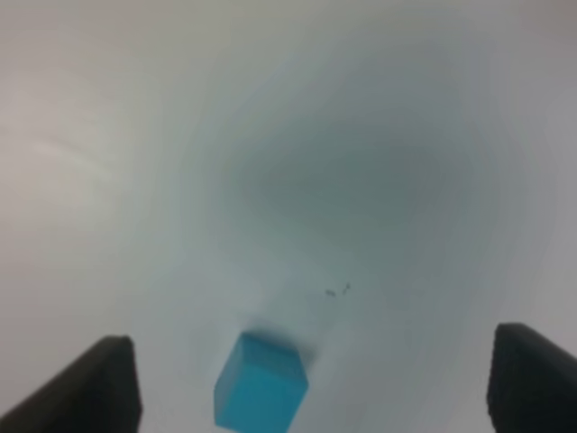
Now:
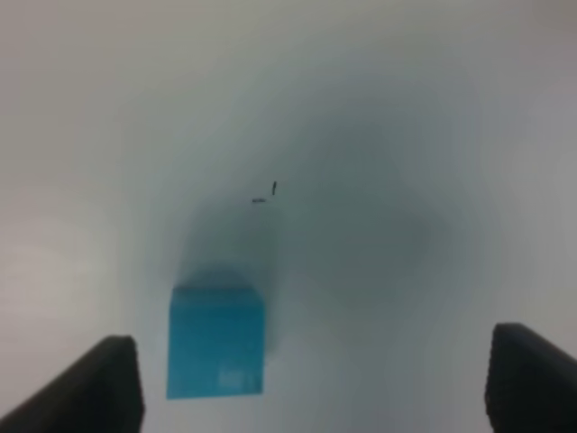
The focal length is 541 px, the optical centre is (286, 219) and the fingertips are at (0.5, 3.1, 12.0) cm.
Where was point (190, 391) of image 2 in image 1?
[234, 427]
